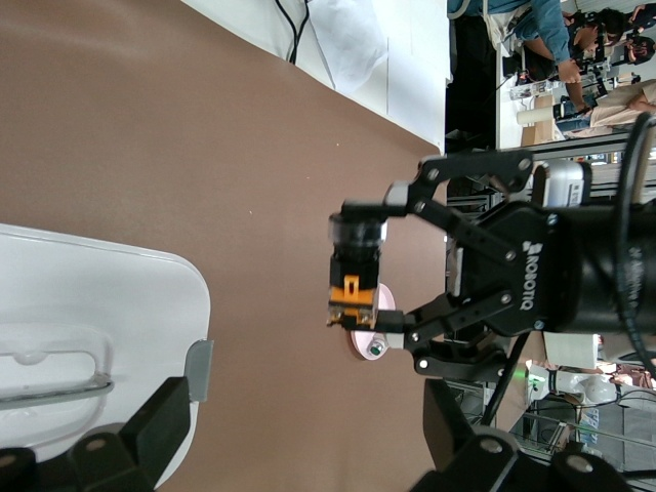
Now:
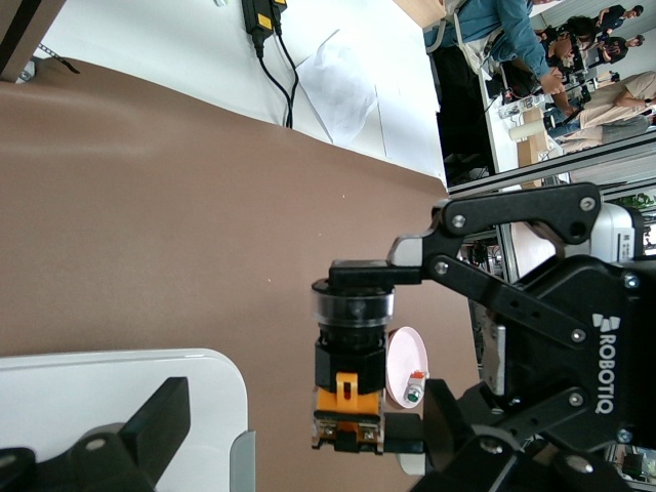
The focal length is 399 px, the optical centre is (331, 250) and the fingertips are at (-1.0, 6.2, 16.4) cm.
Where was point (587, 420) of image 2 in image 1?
[515, 315]
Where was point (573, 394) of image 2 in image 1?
[505, 295]
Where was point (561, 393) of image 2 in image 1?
[496, 294]
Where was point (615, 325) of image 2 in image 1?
[538, 249]
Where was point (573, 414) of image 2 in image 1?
[503, 308]
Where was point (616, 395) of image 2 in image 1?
[535, 297]
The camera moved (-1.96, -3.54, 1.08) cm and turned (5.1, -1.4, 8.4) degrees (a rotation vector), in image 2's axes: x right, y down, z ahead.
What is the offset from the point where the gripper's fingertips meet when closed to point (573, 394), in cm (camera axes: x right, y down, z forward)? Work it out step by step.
Match in image 1: (505, 295)
Lens distortion: small
Without the rotation = (505, 295) rotated by (-5.1, 1.4, -8.4) degrees = (526, 305)
Disparity in y = 305 - 394 = -89 px
Pixels from centre = 305 - 250 = 55 px
Depth = (focal length * move down - pixels from centre * move ahead) / disparity = (399 * (-3.54) - 55 * 1.08) / (-89) = (-1412.46 - 59.4) / (-89) = -1471.86 / (-89) = 16.5 cm
Right of the camera = (x - centre x) * depth / focal length = (573 - 331) * 16.5 / 399 = 10.0 cm
Down from the camera = (y - centre y) * depth / focal length = (394 - 250) * 16.5 / 399 = 6.0 cm
From the fingertips = (right, down, depth) - fingertips = (10.0, 6.0, 16.5) - (-1.0, 6.2, 16.4) = (11.0, -0.2, 0.1) cm
Would the fingertips close on that exact spot? no
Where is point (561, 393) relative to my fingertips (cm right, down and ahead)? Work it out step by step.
Match in image 1: (496, 294)
Lens distortion: small
Without the rotation = (496, 294) rotated by (-5.1, 1.4, -8.4) degrees = (517, 305)
Disparity in y = 305 - 393 = -88 px
Pixels from centre = 305 - 250 = 55 px
Depth = (focal length * move down - pixels from centre * move ahead) / disparity = (399 * (-3.54) - 55 * 1.08) / (-88) = (-1412.46 - 59.4) / (-88) = -1471.86 / (-88) = 16.7 cm
Right of the camera = (x - centre x) * depth / focal length = (561 - 331) * 16.7 / 399 = 9.6 cm
Down from the camera = (y - centre y) * depth / focal length = (393 - 250) * 16.7 / 399 = 6.0 cm
From the fingertips = (right, down, depth) - fingertips = (9.6, 6.0, 16.7) - (-1.0, 6.2, 16.4) = (10.6, -0.2, 0.3) cm
Would the fingertips close on that exact spot? no
